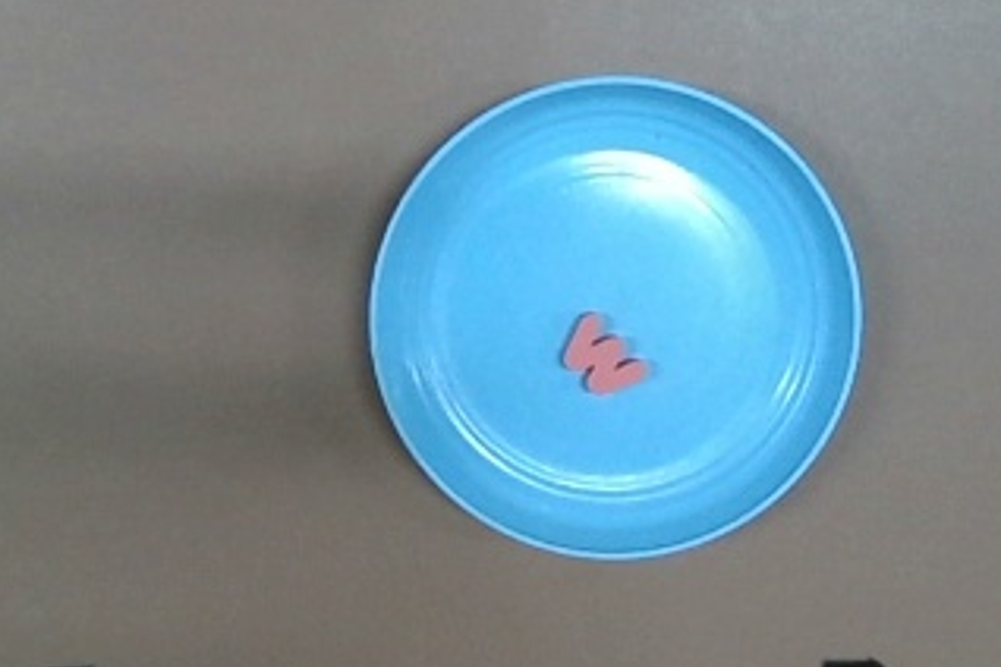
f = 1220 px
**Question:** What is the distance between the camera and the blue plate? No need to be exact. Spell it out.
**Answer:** Five hundred six millimetres.

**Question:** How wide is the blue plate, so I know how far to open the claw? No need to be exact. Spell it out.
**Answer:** One hundred ninety-seven millimetres.

